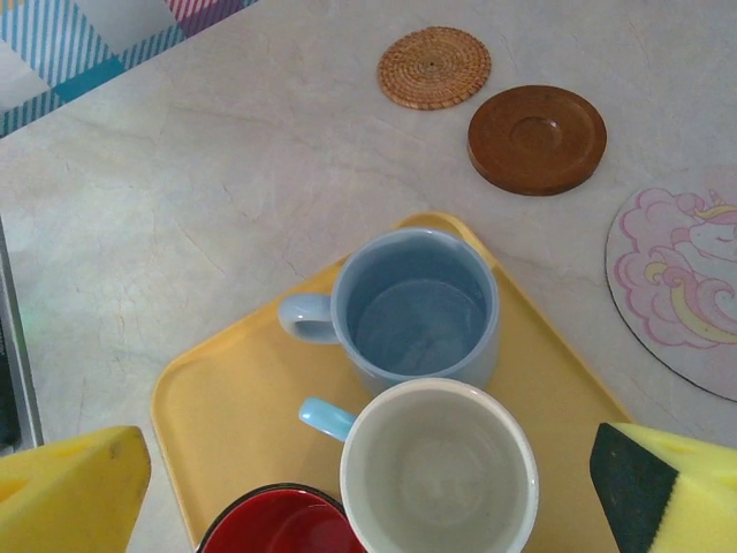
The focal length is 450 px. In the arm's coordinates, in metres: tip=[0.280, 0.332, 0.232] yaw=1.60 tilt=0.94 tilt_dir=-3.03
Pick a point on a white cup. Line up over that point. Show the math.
White cup: pixel (440, 472)
Going straight down, the gripper lands at: (412, 489)
Gap right in the picture ≈ 0.018 m
Gap up in the picture ≈ 0.008 m
Picture right, in the arm's axes = (cos(yaw), sin(yaw)) = (cos(1.60), sin(1.60)) = (-0.029, 1.000)
Picture up, in the arm's axes = (-sin(yaw), cos(yaw)) = (-1.000, -0.029)
Move = gap right × picture right + gap up × picture up = 0.018 × (-0.029, 1.000) + 0.008 × (-1.000, -0.029) = (-0.009, 0.018) m
Goal = tip + move = (0.280, 0.332) + (-0.009, 0.018) = (0.271, 0.350) m
Distance to move = √((-0.009)² + 0.018²) = 0.02012 m
Lined up to begin with (within 0.02 m)? 0.02012 ≥ 0.02, so no
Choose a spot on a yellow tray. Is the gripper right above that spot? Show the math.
Yellow tray: pixel (219, 392)
Going straight down, the gripper lands at: (412, 489)
Gap right in the picture ≈ -0.137 m
Gap up in the picture ≈ 0.067 m
Picture right, in the arm's axes = (cos(yaw), sin(yaw)) = (cos(1.60), sin(1.60)) = (-0.029, 1.000)
Picture up, in the arm's axes = (-sin(yaw), cos(yaw)) = (-1.000, -0.029)
Move = gap right × picture right + gap up × picture up = -0.137 × (-0.029, 1.000) + 0.067 × (-1.000, -0.029) = (-0.063, -0.139) m
Goal = tip + move = (0.280, 0.332) + (-0.063, -0.139) = (0.217, 0.193) m
Distance to move = √((-0.063)² + (-0.139)²) = 0.153 m
Lined up (within 0.02 m)? 0.153 ≥ 0.02, so no
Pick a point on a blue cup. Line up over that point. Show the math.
Blue cup: pixel (420, 311)
Going straight down, the gripper lands at: (412, 489)
Gap right in the picture ≈ 0.013 m
Gap up in the picture ≈ 0.116 m
Picture right, in the arm's axes = (cos(yaw), sin(yaw)) = (cos(1.60), sin(1.60)) = (-0.029, 1.000)
Picture up, in the arm's axes = (-sin(yaw), cos(yaw)) = (-1.000, -0.029)
Move = gap right × picture right + gap up × picture up = 0.013 × (-0.029, 1.000) + 0.116 × (-1.000, -0.029) = (-0.116, 0.010) m
Goal = tip + move = (0.280, 0.332) + (-0.116, 0.010) = (0.164, 0.342) m
Distance to move = √((-0.116)² + 0.010²) = 0.116 m
Lined up to begin with (within 0.02 m)? 0.116 ≥ 0.02, so no
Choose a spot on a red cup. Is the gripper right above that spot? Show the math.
Red cup: pixel (276, 524)
Going straight down, the gripper lands at: (412, 489)
Gap right in the picture ≈ -0.081 m
Gap up in the picture ≈ -0.019 m
Picture right, in the arm's axes = (cos(yaw), sin(yaw)) = (cos(1.60), sin(1.60)) = (-0.029, 1.000)
Picture up, in the arm's axes = (-sin(yaw), cos(yaw)) = (-1.000, -0.029)
Move = gap right × picture right + gap up × picture up = -0.081 × (-0.029, 1.000) + (-0.019) × (-1.000, -0.029) = (0.021, -0.080) m
Goal = tip + move = (0.280, 0.332) + (0.021, -0.080) = (0.301, 0.252) m
Distance to move = √(0.021² + (-0.080)²) = 0.083 m
Lined up (within 0.02 m)? 0.083 ≥ 0.02, so no
